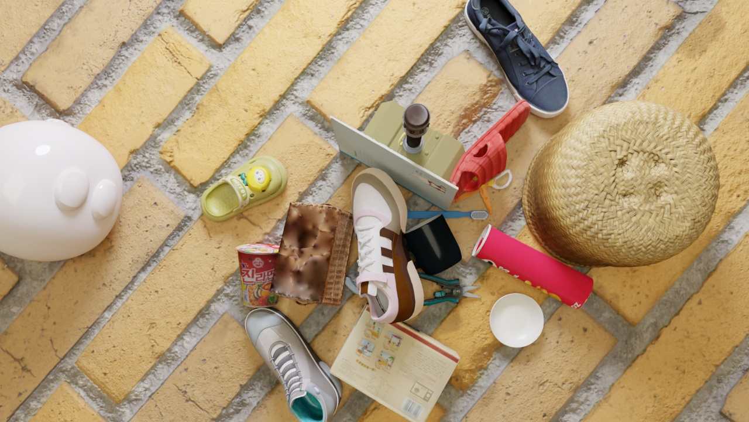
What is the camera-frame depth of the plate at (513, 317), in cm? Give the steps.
Opposite edges: (489, 320), (544, 320)
Actual span across the view ≈ 10.8 cm
Span in pixels = 544 − 489 = 55 px
Focal length ≈ 540 px
Distance from the camera = focal length × actual span / span in pixels = 540 × 10.8 / 55 = 106.0 cm
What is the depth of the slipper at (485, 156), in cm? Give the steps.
Opposite edges: (452, 183), (530, 106)
Actual span across the view ≈ 20.8 cm
Span in pixels = √((530 − 452)² + (183 − 106)²) = 110 px
Distance from the camera = focal length × actual span / span in pixels = 540 × 20.8 / 110 = 102.1 cm
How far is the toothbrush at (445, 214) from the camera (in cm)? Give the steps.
Opposite edges: (407, 215), (488, 215)
Actual span across the view ≈ 16.2 cm
Span in pixels = 488 − 407 = 81 px
Distance from the camera = focal length × actual span / span in pixels = 540 × 16.2 / 81 = 108.0 cm
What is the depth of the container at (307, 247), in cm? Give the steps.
Opposite edges: (321, 204), (304, 304)
Actual span across the view ≈ 19.3 cm
Span in pixels = √((321 − 304)² + (304 − 204)²) = 101 px
Distance from the camera = focal length × actual span / span in pixels = 540 × 19.3 / 101 = 103.2 cm
